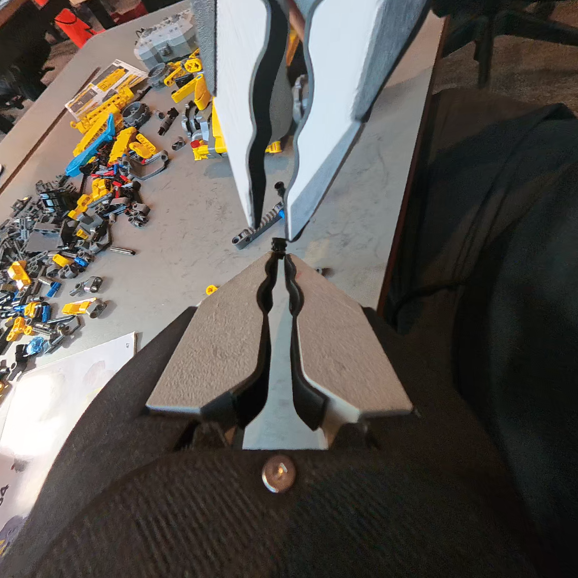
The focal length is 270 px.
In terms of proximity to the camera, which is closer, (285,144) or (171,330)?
(171,330)

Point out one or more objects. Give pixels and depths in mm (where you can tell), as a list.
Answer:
- grey table (344, 184): 203 mm
- small black pin (278, 245)
- partly built model (202, 131): 232 mm
- open instruction booklet (61, 397): 208 mm

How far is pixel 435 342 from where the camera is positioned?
23.1 centimetres

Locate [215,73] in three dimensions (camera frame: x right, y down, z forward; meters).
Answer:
(-0.033, -0.097, 0.120)

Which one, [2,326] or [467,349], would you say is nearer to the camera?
[467,349]

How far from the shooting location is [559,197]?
15.5 centimetres

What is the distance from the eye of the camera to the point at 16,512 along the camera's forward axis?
0.570ft

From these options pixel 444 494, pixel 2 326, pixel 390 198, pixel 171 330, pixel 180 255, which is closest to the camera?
pixel 444 494

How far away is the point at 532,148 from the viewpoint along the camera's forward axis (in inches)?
9.69

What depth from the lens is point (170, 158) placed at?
0.29 metres

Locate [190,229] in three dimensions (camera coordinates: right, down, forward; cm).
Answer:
(-8.8, -5.3, 23.9)

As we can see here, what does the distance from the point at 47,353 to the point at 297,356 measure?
26.6 centimetres

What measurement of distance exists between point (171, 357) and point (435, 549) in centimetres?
6.8

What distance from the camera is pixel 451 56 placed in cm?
112.4

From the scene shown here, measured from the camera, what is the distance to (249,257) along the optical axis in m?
0.20

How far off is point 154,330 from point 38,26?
2.18m

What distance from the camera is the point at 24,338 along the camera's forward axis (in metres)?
0.25

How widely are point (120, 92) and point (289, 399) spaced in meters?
0.46
